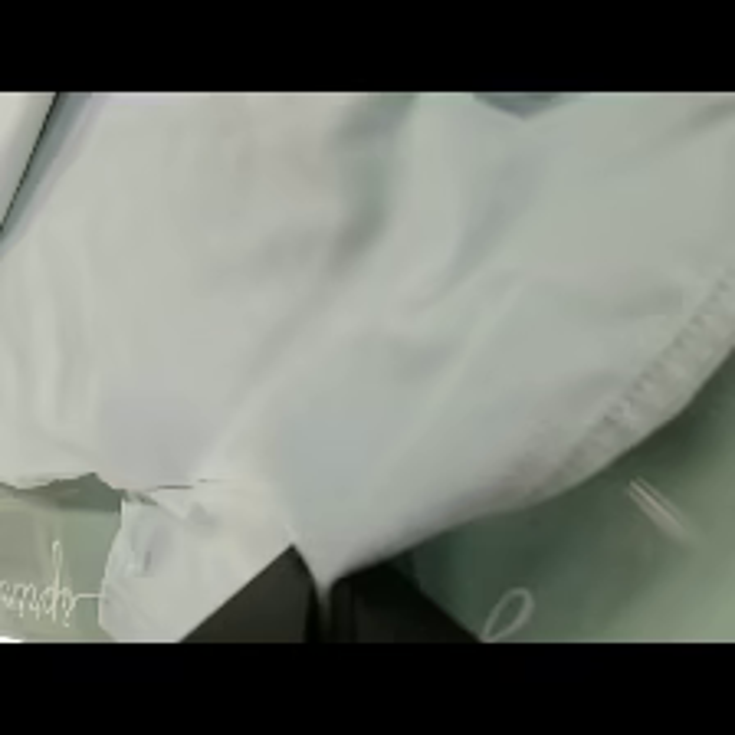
[request] How far is the surface at 211,618 from where the picture was taken?
[reply] 140 mm
[request] Estimate the true distance between the surface at 690,513 and the surface at 211,618.
[reply] 118 mm
[request] Tell me if the surface at 510,585 is beyond 90 mm from the camera. Write 1 for yes and 0 for no.
[reply] 1
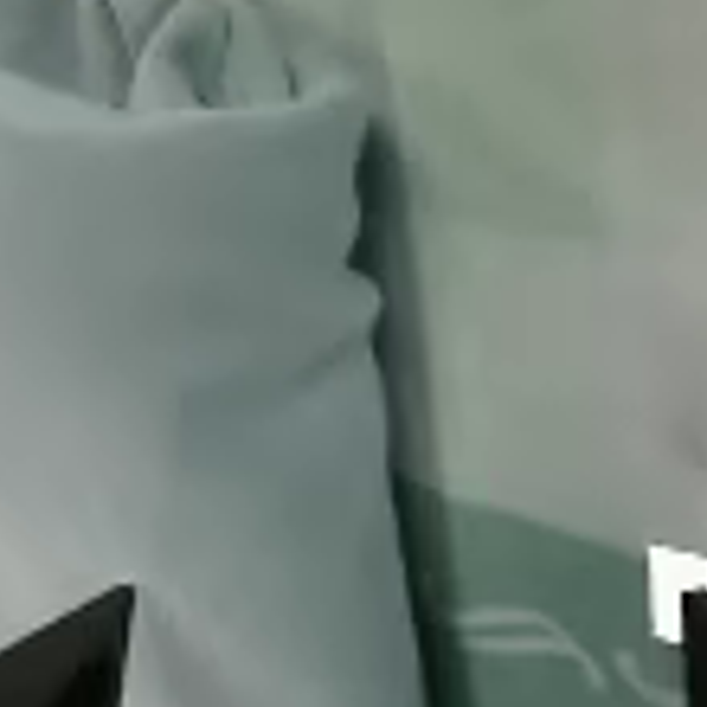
[request] How far is the surface at 478,498 from where the picture was taken?
[reply] 217 mm
[request] Estimate the true distance between the surface at 260,260 and the surface at 16,241.
[reply] 42 mm
[request] Tell me if the surface at 273,678 is beyond 400 mm from the camera. Write 1 for yes and 0 for no.
[reply] 0
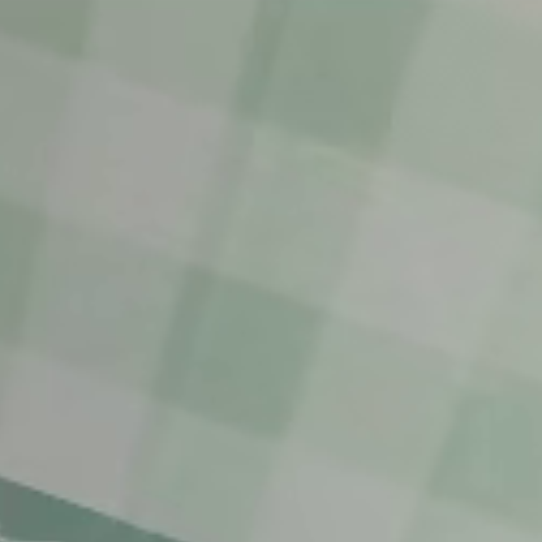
[request] How far is the surface at 458,428 from where the picture was taken?
[reply] 267 mm
[request] Estimate the true distance between the surface at 144,432 and the surface at 445,238.
[reply] 101 mm
[request] Tell me if the surface at 92,397 is beyond 600 mm from the camera. Write 1 for yes and 0 for no.
[reply] 0
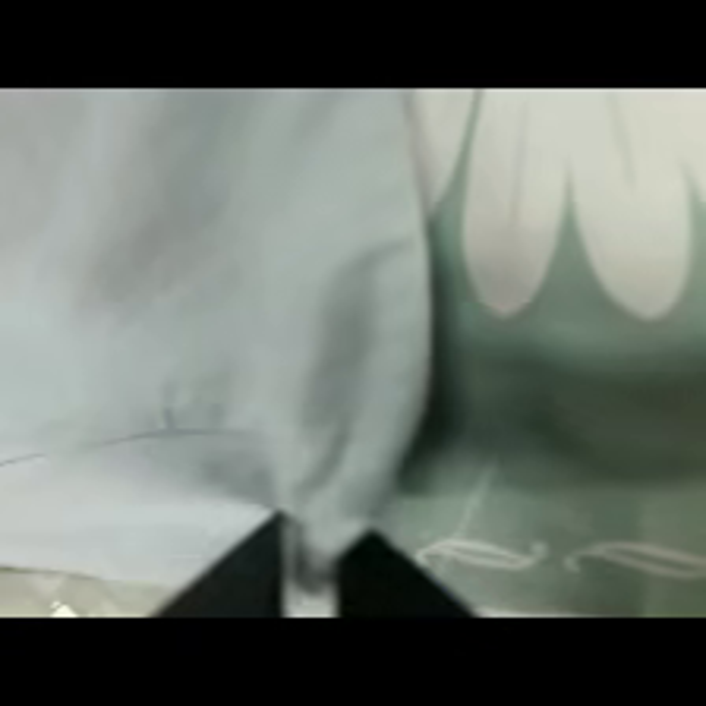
[request] How far is the surface at 531,174 from where the picture was taken?
[reply] 110 mm
[request] Estimate the true distance between the surface at 515,143 and the surface at 543,124.
[reply] 5 mm
[request] Tell me if the surface at 515,143 is beyond 50 mm from the camera. Write 1 for yes and 0 for no.
[reply] 1
